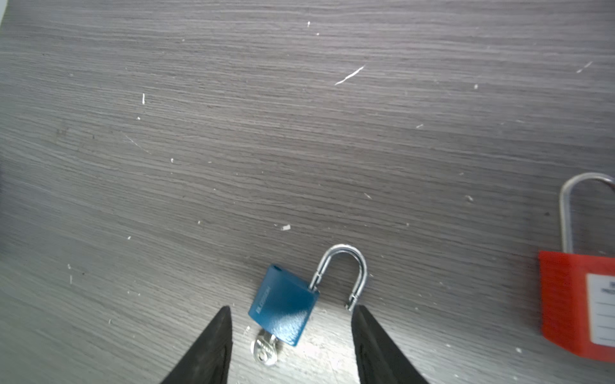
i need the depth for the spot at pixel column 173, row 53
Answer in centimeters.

about 20.2 centimeters

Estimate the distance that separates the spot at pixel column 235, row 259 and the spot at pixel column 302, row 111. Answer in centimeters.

about 11.9 centimeters

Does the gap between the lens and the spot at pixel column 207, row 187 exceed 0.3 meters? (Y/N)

N

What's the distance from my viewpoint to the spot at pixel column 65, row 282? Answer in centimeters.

about 19.5 centimeters

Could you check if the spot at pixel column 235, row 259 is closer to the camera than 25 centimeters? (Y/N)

Y

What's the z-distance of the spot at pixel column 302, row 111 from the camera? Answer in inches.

about 6.6 inches

